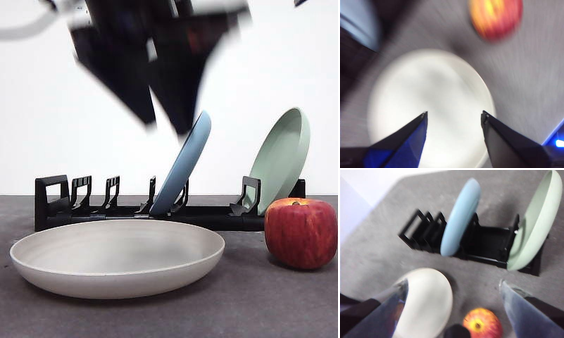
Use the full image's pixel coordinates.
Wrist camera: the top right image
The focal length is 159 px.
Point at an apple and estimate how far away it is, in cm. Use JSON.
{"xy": [495, 16], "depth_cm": 20.5}
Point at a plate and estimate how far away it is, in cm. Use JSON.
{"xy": [431, 105], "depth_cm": 27.7}
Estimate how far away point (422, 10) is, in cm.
32.6
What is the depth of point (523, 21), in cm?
26.6
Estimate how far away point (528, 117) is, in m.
0.238
